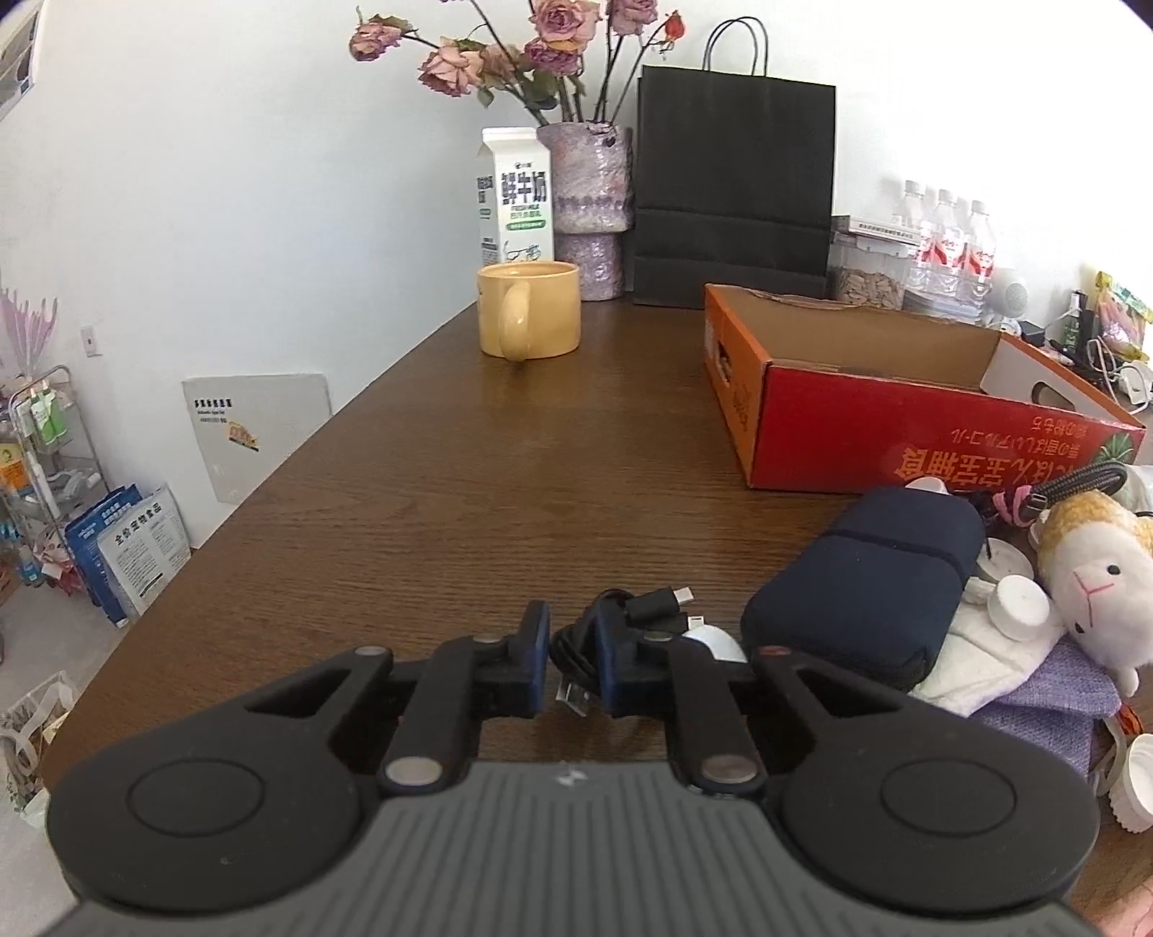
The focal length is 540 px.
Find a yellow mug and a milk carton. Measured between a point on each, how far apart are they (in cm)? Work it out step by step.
Yellow mug: at (530, 304), depth ~ 43.4 cm
Milk carton: at (514, 174), depth ~ 54.3 cm
Gap in the image plane ~ 20.7 cm
Depth gap = 54.3 - 43.4 = 10.9 cm
Distance = sqrt(gap in the image plane**2 + depth gap**2) = sqrt(20.7**2 + 10.9**2) = 23.4 cm
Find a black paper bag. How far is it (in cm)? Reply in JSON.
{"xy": [734, 154], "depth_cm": 54.8}
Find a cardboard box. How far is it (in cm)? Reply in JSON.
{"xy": [834, 398], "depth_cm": 24.0}
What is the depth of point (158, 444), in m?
1.06
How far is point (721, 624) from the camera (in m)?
0.20
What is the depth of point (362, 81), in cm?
62.0
